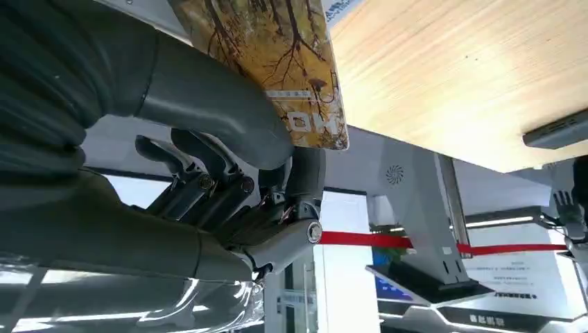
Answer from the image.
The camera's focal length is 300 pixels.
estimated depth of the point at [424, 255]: 1.25 m
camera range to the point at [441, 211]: 1.33 m
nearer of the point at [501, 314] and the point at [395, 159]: the point at [395, 159]
